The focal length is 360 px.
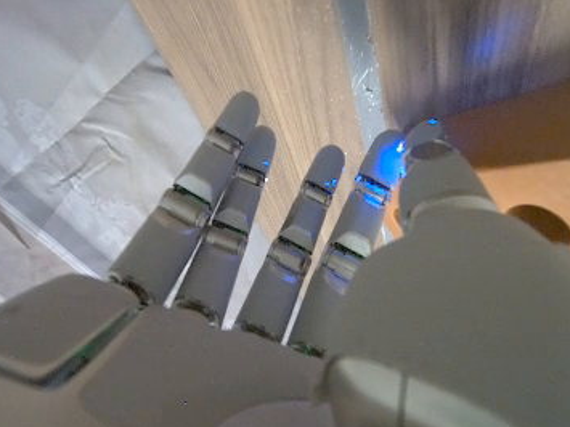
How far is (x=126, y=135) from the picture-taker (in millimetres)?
375

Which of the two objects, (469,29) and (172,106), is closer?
(469,29)

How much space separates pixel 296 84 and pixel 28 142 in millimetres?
244

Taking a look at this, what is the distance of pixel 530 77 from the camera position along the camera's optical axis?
0.440ft

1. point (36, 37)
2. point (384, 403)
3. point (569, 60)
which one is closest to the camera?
point (384, 403)

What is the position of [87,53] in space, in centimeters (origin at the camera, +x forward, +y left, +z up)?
(32.7, 17.7, 13.1)

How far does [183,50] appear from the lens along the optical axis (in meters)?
0.323

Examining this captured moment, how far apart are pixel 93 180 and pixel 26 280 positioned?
0.112 meters

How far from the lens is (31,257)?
0.338 meters

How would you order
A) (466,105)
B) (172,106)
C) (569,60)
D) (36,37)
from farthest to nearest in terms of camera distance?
(172,106) → (36,37) → (466,105) → (569,60)

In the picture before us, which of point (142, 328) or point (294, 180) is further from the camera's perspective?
point (294, 180)

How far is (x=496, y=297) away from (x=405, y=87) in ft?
0.464

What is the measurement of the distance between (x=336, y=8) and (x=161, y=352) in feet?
0.539

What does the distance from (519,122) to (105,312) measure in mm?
137

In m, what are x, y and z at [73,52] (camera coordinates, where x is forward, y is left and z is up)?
(0.318, 0.185, 0.129)

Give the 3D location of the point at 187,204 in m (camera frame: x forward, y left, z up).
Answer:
(0.109, 0.030, 0.002)

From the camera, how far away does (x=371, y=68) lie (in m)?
0.184

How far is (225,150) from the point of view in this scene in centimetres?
12.7

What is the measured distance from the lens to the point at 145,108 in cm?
38.1

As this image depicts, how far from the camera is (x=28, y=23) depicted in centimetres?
28.9

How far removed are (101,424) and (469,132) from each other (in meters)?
0.149

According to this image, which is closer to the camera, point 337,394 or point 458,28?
point 337,394

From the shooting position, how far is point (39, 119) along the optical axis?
314 mm
